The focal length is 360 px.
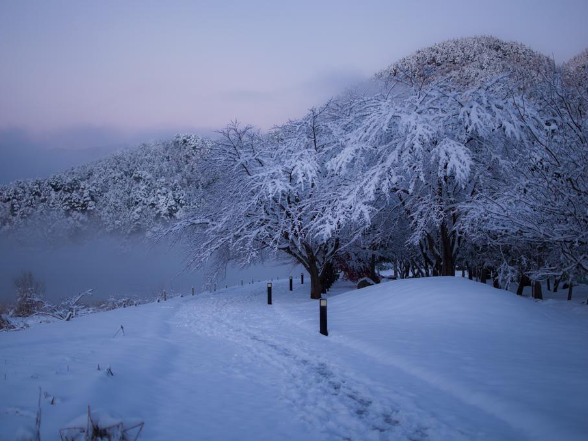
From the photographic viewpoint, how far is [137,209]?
221 ft

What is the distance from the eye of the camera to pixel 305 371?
19.5 feet

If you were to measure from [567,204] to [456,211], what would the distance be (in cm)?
388

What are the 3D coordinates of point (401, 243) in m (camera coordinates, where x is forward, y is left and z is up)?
(22.07, -6.51, -1.41)

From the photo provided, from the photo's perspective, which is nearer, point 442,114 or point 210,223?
point 442,114

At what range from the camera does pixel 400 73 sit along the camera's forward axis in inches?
672

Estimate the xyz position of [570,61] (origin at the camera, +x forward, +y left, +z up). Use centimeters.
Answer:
(2896, -2177, 1252)

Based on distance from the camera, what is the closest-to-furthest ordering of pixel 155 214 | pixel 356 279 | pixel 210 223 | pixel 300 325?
pixel 300 325 < pixel 210 223 < pixel 356 279 < pixel 155 214

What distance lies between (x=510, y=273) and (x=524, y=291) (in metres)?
15.3

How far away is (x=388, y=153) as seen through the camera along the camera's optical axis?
48.8 feet

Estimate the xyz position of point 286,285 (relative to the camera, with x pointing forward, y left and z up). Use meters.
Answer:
(31.26, 0.68, -5.61)

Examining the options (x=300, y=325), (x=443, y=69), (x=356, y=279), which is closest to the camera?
(x=300, y=325)

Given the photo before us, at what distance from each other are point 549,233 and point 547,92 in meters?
5.18

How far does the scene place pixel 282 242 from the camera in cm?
1807

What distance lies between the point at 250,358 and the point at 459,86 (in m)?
15.6

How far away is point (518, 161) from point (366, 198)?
5.04 m

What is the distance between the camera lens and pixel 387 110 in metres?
14.6

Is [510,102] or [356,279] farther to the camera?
[356,279]

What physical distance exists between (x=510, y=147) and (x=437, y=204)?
3.51 metres

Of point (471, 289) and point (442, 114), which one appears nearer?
point (471, 289)

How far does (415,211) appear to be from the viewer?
15159 millimetres

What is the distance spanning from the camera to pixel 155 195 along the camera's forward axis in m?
68.9

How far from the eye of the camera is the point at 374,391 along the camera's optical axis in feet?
16.4
